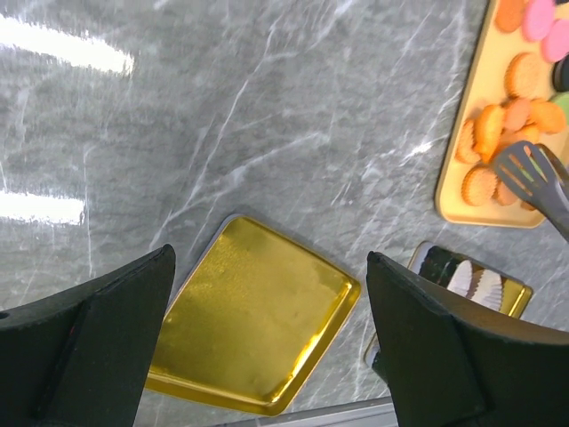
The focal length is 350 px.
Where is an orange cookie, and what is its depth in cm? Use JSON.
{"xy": [522, 75], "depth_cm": 37.6}
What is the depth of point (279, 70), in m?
0.279
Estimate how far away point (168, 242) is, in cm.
28.3
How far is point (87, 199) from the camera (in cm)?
24.9
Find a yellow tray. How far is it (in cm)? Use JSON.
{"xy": [261, 307], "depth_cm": 33.9}
